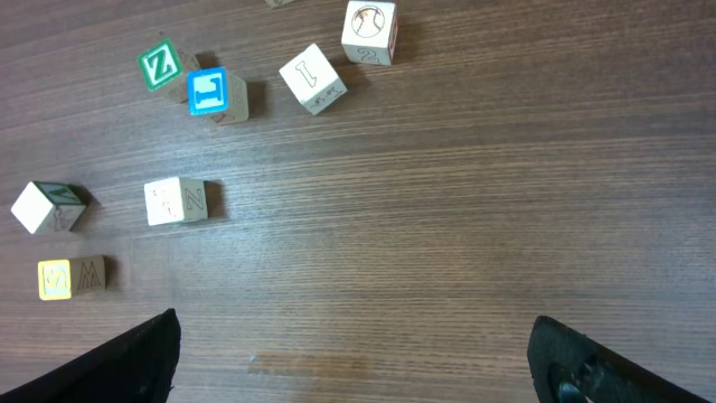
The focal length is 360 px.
1. the depth at pixel (x=407, y=348)? I need it in millimetres.
about 247 mm
2. How far off is pixel (x=667, y=25) from whoever took this picture? I need it in millimetres.
about 220 mm
3. Which of these is closer to the viewer: pixel (x=602, y=353) or pixel (x=705, y=287)?
pixel (x=602, y=353)
